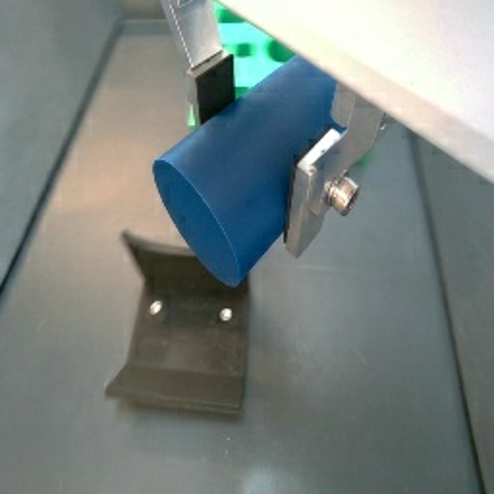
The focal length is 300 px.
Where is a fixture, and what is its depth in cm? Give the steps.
Pixel: (186, 329)
Edge pixels: (135, 319), (245, 331)
Size in pixels = sqrt((245 - 135)^2 + (331 - 319)^2) = 111 px
Real size: about 11.7 cm
Depth = focal length * real size / size in pixels = 300 * 11.7 / 111 = 31.6 cm
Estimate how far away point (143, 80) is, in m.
0.498
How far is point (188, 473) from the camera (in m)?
0.267
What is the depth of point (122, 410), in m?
0.291
